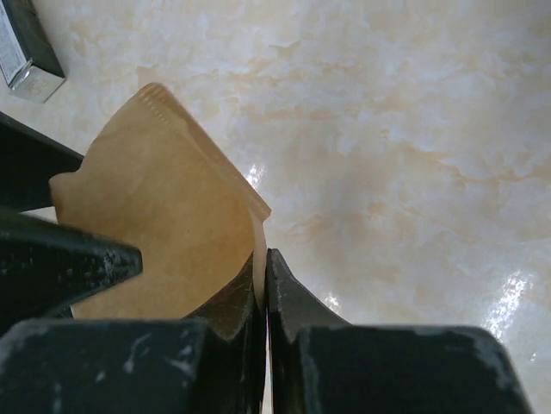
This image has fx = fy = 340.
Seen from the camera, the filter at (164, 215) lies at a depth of 5 inches.
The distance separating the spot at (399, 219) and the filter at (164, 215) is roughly 7 inches.
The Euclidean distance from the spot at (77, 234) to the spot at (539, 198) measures 10 inches.
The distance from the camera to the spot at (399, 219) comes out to 10 inches.
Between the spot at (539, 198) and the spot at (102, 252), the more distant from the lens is the spot at (539, 198).
